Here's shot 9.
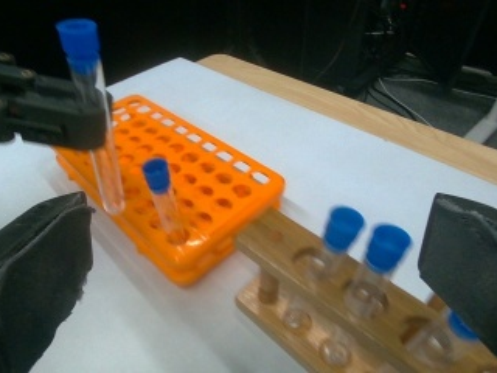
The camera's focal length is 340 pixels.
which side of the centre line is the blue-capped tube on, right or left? Left.
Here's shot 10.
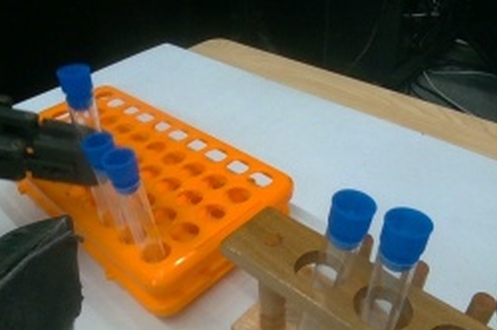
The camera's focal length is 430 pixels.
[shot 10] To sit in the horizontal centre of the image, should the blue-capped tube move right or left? Left.
